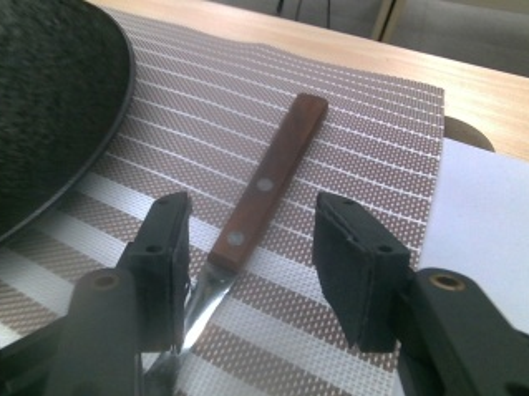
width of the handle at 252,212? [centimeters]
Approximately 1.3cm.
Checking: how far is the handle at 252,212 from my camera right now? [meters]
I'd say 0.136m.
